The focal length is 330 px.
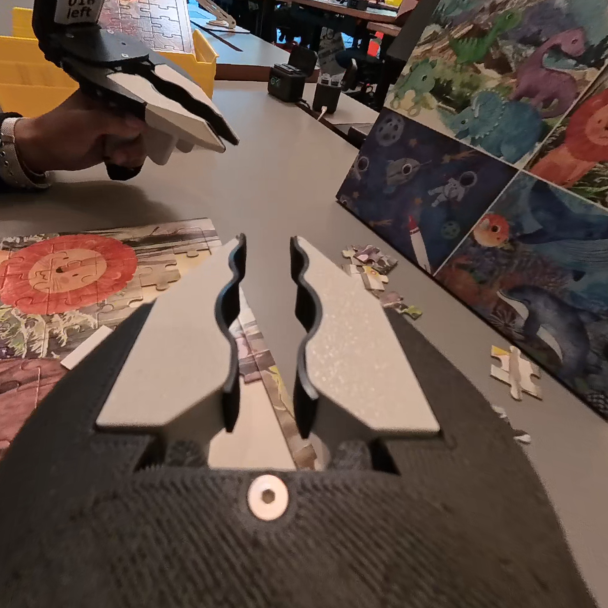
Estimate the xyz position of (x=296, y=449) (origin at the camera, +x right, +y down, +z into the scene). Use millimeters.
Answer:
(-6, 79, 196)

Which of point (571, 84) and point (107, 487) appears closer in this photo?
point (107, 487)

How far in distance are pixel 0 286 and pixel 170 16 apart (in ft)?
1.833

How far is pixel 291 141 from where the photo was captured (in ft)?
1.641

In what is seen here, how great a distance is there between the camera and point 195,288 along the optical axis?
9.7 cm

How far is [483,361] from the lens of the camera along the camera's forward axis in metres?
0.272

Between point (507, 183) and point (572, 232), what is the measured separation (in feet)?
0.188

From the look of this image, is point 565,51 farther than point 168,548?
Yes

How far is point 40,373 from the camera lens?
0.186 meters

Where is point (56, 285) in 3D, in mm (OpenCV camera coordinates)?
(-187, -15, 229)

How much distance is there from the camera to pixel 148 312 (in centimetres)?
8.7

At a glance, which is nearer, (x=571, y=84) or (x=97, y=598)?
(x=97, y=598)

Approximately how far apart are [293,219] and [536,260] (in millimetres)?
213

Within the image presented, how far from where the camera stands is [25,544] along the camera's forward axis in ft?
0.158

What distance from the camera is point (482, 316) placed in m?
0.306

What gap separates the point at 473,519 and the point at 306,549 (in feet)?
0.088

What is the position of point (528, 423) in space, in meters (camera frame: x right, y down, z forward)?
(0.143, 0.075, 0.244)

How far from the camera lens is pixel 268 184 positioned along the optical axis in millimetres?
394

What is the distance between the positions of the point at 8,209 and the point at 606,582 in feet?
1.561

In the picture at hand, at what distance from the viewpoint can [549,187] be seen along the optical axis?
25.9 cm

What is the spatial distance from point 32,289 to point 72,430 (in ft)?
0.743
